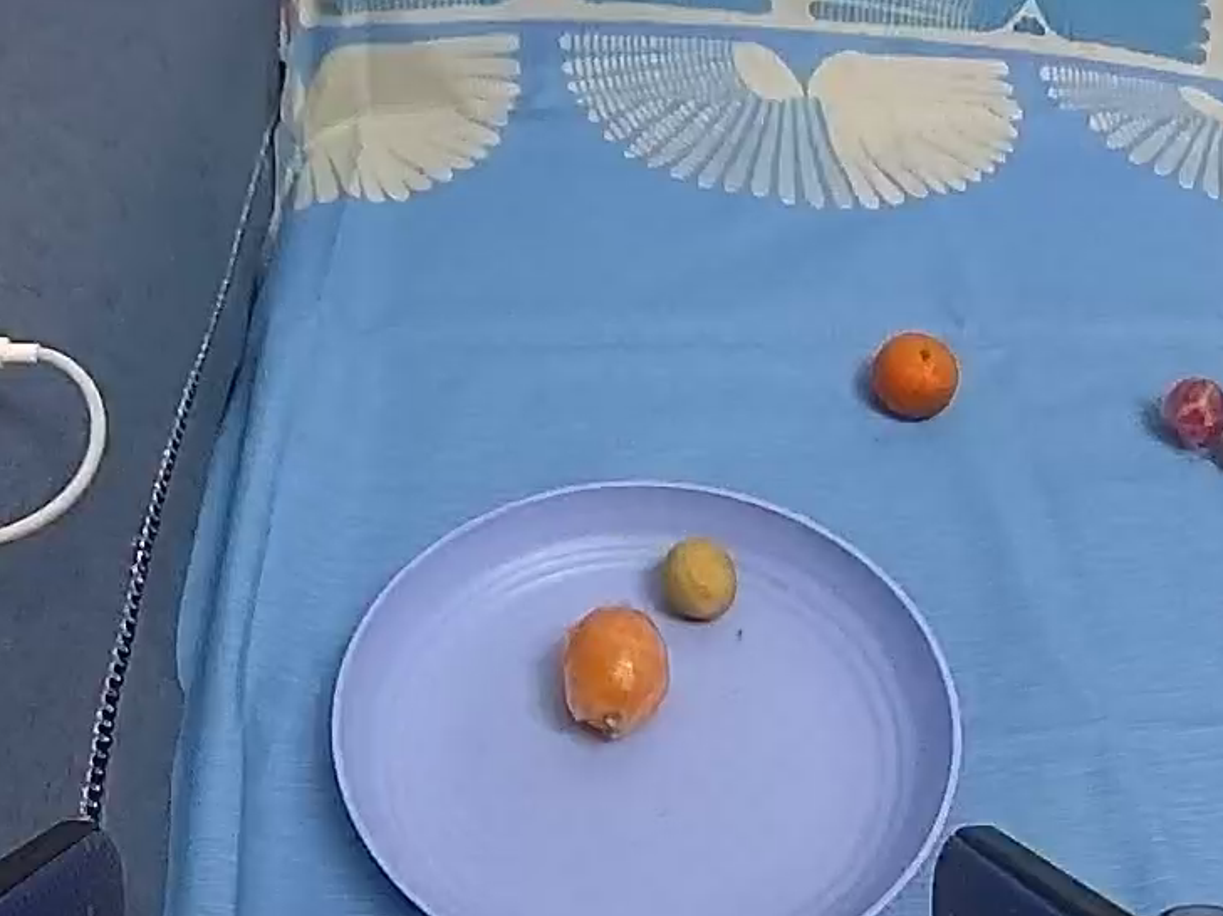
Which would less easily pass through a narrow gap, the plate at (791, 854) or the orange fruit at (614, 673)?
a) the plate b) the orange fruit
Answer: a
Which item needs only a narrow doorway for the arm to carry it through, the orange fruit at (614, 673) or the plate at (791, 854)?
a) the plate b) the orange fruit
Answer: b
Swinging the camera left or right: which one points it more away from the cloth at (1160, 787)?
a) right b) left
Answer: b
